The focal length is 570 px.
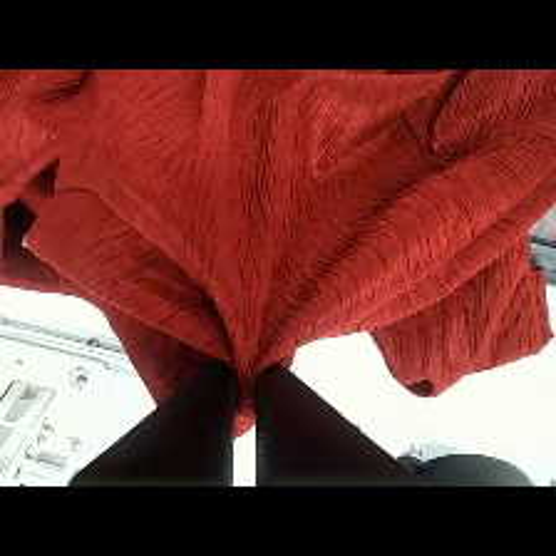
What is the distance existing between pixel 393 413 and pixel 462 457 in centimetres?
6.1

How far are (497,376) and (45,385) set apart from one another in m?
0.32

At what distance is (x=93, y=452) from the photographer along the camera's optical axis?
1.503 feet

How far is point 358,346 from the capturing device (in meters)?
0.38

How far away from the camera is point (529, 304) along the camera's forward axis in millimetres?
340

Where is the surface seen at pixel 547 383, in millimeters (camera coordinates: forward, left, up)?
(370, -198, -49)

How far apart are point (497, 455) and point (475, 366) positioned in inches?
3.61

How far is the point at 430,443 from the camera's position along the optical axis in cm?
40.8

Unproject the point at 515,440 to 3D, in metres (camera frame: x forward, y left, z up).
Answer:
(0.396, -0.190, -0.092)

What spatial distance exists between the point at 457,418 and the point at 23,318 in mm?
313

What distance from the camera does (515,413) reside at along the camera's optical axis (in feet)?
1.26

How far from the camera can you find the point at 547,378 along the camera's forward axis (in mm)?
368

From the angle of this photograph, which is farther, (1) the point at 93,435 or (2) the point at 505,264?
(1) the point at 93,435

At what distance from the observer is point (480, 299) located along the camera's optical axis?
333 mm

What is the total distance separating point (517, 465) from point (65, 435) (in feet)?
1.11

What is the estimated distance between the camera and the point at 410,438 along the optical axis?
409 mm

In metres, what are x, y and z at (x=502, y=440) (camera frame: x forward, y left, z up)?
(0.398, -0.182, -0.092)

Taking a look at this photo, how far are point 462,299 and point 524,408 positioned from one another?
0.336 ft

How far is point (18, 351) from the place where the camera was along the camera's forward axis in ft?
1.38
